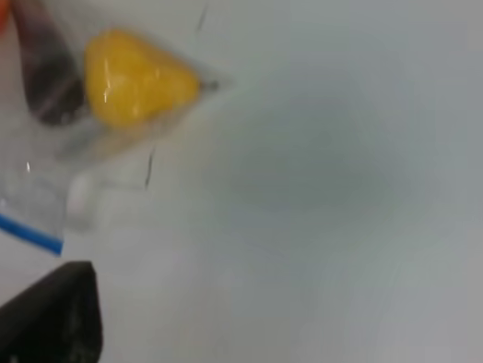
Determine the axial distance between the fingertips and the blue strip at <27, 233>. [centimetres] 26.9
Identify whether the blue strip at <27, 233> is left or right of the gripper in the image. left
